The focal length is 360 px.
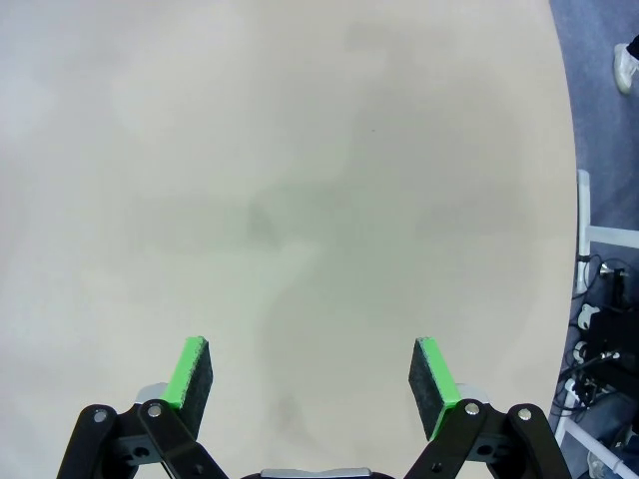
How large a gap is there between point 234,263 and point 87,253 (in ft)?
0.398

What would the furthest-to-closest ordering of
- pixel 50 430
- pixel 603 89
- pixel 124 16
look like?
pixel 603 89, pixel 50 430, pixel 124 16

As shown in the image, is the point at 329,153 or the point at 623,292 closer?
the point at 329,153

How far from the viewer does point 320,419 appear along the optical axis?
10.36 inches

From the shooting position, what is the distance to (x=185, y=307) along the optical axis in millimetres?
247

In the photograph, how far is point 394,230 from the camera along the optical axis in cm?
25.4

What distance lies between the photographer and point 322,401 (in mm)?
262

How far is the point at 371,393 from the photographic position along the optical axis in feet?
0.868

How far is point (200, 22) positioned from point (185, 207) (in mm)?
147

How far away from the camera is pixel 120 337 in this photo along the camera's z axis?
0.245 meters

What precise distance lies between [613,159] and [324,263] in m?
1.708

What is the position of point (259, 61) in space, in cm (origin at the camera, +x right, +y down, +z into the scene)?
(-4.6, -13.6, 23.6)

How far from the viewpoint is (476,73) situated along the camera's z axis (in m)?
0.250

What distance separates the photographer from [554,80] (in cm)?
25.7

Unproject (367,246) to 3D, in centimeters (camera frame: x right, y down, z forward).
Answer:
(3.3, -0.1, 25.4)

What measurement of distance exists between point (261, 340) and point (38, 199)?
222 mm

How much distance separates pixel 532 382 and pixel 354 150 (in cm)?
26.3

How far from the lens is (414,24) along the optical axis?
0.242 m

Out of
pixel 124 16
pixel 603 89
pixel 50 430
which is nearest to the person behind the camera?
pixel 124 16

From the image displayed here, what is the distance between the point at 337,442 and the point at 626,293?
164.1cm

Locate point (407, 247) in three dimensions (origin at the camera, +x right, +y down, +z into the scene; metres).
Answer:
(0.063, 0.000, 0.256)

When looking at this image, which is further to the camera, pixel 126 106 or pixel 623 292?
pixel 623 292

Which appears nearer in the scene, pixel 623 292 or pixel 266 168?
pixel 266 168
